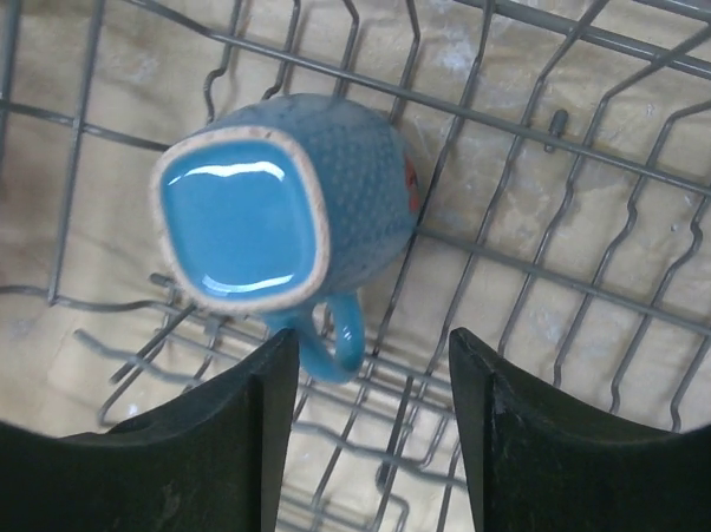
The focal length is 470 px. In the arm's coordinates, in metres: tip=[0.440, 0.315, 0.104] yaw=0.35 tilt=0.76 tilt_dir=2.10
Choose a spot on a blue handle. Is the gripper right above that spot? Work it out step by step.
Blue handle: at (338, 368)
Going straight down, the gripper lands at: (402, 295)
Gap right in the image ≈ -0.018 m
Gap up in the image ≈ -0.019 m
Image right, in the arm's axes = (cos(yaw), sin(yaw)) = (cos(0.35), sin(0.35)) = (0.939, 0.343)
Image up, in the arm's axes = (-sin(yaw), cos(yaw)) = (-0.343, 0.939)
Move = gap right × image right + gap up × image up = -0.018 × (0.939, 0.343) + (-0.019) × (-0.343, 0.939) = (-0.010, -0.024) m
New position = tip + move = (0.440, 0.315) + (-0.010, -0.024) = (0.430, 0.291) m
Length of the move = √((-0.010)² + (-0.024)²) = 0.026 m
Lined up (within 0.02 m)? 0.026 ≥ 0.02, so no
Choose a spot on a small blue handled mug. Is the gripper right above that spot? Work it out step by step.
Small blue handled mug: at (286, 203)
Going straight down, the gripper lands at: (402, 295)
Gap right in the image ≈ -0.017 m
Gap up in the image ≈ 0.043 m
Image right, in the arm's axes = (cos(yaw), sin(yaw)) = (cos(0.35), sin(0.35)) = (0.939, 0.343)
Image up, in the arm's axes = (-sin(yaw), cos(yaw)) = (-0.343, 0.939)
Move = gap right × image right + gap up × image up = -0.017 × (0.939, 0.343) + 0.043 × (-0.343, 0.939) = (-0.031, 0.035) m
New position = tip + move = (0.440, 0.315) + (-0.031, 0.035) = (0.409, 0.350) m
Length of the move = √((-0.031)² + 0.035²) = 0.047 m
Lined up (within 0.02 m)? 0.047 ≥ 0.02, so no
